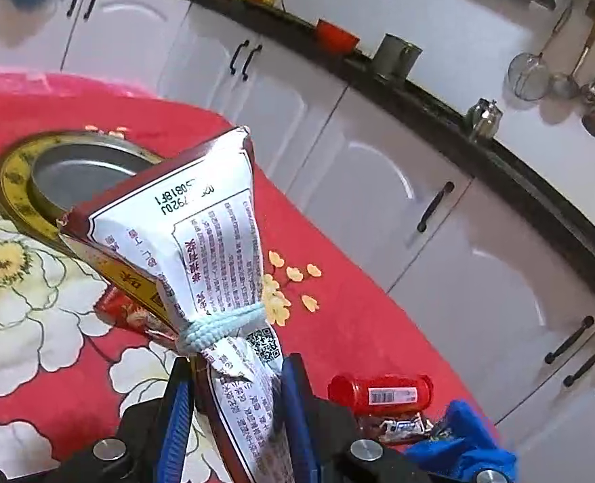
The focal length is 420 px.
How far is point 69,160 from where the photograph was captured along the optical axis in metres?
0.337

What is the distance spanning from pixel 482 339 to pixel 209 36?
4.158 ft

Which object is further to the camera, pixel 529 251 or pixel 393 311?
pixel 529 251

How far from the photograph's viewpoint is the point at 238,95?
1.252 m

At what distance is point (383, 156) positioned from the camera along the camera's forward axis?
93.7 cm

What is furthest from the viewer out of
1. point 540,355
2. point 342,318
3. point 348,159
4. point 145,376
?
point 348,159

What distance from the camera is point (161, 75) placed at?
149.8cm

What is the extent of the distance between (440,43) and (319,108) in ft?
2.218

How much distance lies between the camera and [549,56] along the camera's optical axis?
1.088 metres

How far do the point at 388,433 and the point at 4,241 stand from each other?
0.983 feet

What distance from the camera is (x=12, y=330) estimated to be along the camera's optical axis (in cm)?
18.2

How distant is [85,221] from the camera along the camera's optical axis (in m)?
0.091

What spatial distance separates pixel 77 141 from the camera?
35.1 cm

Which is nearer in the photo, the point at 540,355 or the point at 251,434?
the point at 251,434

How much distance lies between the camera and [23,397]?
16.4 centimetres

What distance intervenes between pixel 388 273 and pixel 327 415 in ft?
2.865

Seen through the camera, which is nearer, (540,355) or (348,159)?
(540,355)

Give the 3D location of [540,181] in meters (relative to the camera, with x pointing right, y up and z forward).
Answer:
(0.782, 0.202, 1.164)

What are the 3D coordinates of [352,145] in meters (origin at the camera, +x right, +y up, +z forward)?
(0.136, 0.233, 0.993)

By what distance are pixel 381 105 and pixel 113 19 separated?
99.6 centimetres

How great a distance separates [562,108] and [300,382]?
139.7 centimetres

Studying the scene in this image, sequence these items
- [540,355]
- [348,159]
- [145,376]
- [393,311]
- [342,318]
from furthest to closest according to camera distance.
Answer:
[348,159]
[540,355]
[393,311]
[342,318]
[145,376]

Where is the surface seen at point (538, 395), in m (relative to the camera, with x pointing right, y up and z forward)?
(0.497, -0.292, 0.697)
